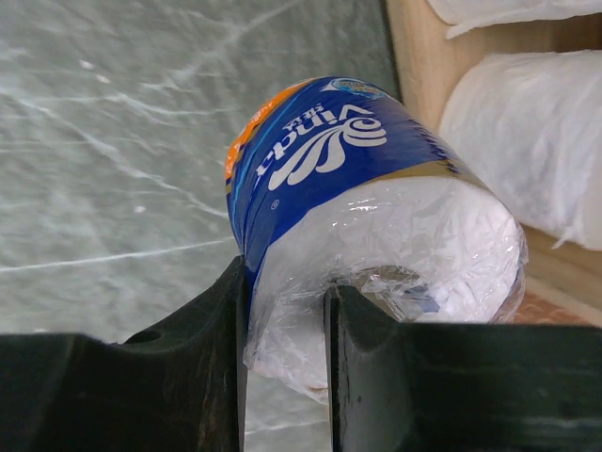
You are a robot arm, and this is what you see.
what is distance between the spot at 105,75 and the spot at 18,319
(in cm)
17.0 cm

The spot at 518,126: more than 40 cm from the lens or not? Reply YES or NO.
NO

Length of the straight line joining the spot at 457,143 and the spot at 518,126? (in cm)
4.3 cm

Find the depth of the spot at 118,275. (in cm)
26.4 cm

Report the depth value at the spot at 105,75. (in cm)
22.0 cm

